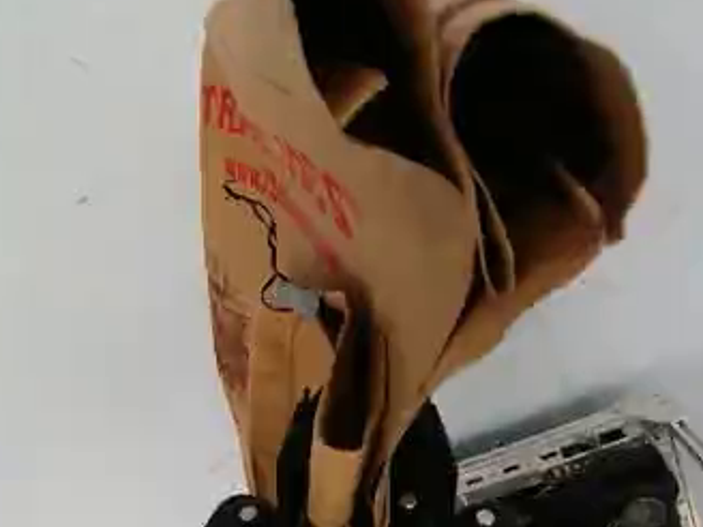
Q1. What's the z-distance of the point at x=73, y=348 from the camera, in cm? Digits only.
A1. 65.4

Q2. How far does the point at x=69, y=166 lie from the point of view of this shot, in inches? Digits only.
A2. 22.7

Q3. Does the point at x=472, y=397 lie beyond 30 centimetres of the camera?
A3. Yes

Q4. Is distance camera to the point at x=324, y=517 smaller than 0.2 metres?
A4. Yes

